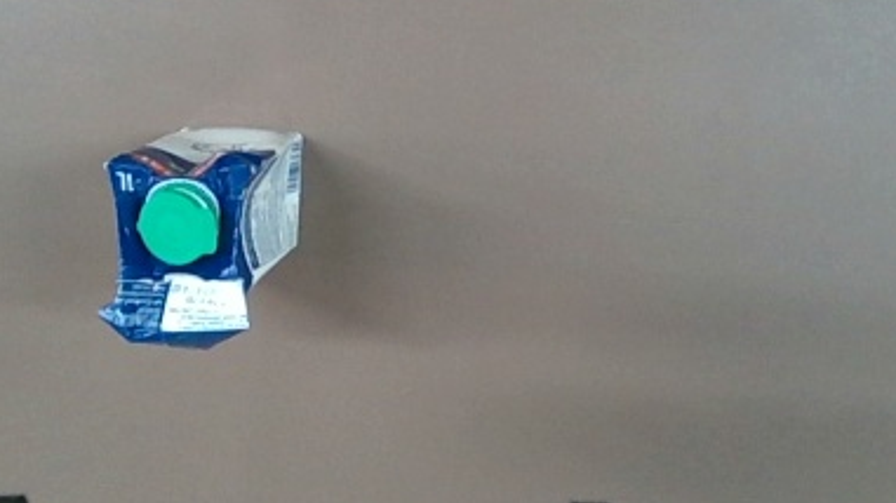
Q: What's the grasp width for the green cap? Use centimetres. Roughly is fine. Return JSON.
A: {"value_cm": 3}
Q: Distance of the green cap from the lens? Use centimetres. Roughly is fine. Return JSON.
A: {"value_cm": 36}
